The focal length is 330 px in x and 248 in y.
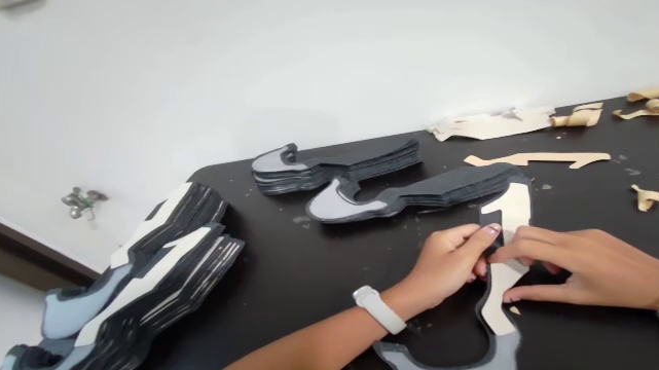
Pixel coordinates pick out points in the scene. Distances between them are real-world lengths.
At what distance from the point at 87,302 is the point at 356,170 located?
0.415 m

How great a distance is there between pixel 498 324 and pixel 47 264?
1.276 meters

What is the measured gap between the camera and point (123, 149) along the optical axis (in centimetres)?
90.4

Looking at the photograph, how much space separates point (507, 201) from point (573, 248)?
89mm

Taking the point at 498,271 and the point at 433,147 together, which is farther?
the point at 433,147

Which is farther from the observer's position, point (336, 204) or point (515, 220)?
point (336, 204)

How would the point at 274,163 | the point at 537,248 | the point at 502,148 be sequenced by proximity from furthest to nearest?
the point at 274,163 → the point at 502,148 → the point at 537,248

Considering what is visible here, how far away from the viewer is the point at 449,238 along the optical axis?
1.023 feet

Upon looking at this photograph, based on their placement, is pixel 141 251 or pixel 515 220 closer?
pixel 515 220

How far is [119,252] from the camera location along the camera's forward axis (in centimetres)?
44.2

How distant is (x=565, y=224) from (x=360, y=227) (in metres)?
0.248

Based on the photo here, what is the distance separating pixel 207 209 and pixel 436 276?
1.307 feet

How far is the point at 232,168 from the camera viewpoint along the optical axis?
0.796m

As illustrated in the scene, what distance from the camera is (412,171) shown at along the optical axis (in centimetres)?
55.7

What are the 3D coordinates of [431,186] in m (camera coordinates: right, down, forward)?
(0.144, 0.003, 0.444)

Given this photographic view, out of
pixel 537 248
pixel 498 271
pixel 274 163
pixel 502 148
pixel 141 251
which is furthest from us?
pixel 274 163

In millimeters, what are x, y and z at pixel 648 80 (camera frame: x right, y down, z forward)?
(592, -257, 559)

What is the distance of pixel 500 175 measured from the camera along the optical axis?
0.436m

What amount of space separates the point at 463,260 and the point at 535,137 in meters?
0.387

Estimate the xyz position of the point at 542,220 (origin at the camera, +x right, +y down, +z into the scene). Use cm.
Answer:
(25.6, 5.7, 36.9)

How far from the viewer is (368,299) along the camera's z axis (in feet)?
0.919

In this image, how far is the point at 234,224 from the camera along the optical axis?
22.66 inches

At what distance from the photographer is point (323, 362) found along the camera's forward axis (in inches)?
10.30
